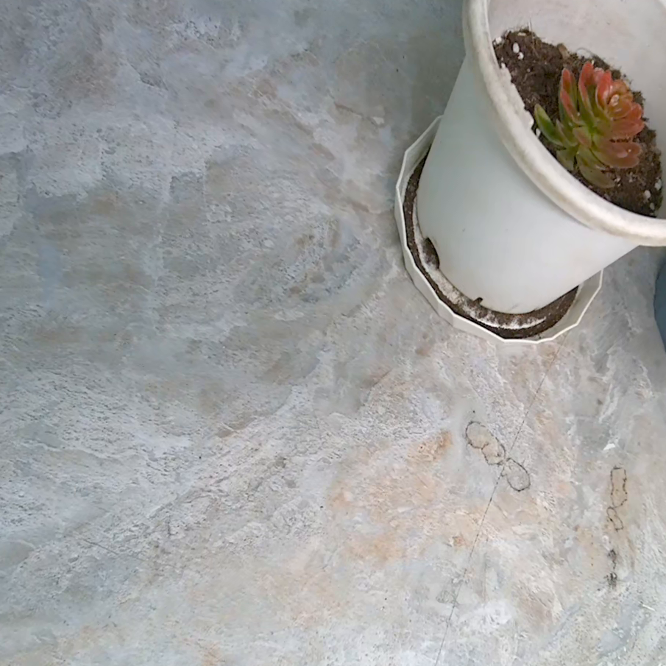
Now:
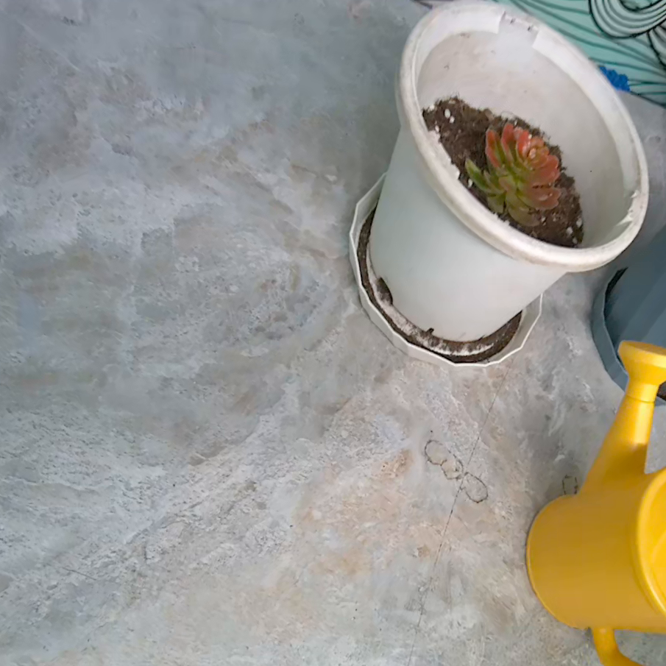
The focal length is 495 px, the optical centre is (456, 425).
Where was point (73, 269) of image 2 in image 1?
[97, 215]
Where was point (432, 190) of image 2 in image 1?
[498, 140]
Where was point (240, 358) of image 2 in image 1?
[273, 321]
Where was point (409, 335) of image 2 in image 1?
[455, 304]
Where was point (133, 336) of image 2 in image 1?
[160, 292]
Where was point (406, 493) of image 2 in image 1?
[444, 477]
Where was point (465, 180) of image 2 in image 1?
[535, 130]
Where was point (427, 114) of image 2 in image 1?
[496, 47]
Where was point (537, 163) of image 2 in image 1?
[619, 111]
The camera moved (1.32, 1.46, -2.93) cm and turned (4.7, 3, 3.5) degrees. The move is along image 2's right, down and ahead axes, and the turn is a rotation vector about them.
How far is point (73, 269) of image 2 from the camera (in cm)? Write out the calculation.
Match in image 1: (97, 215)
Lens distortion: small, but non-square pixels can throw off triangulation
Depth by eye ≈ 30.1 cm
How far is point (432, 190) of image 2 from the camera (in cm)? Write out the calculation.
Match in image 1: (498, 140)
Lens distortion: small, but non-square pixels can throw off triangulation
Depth by eye ≈ 26.6 cm
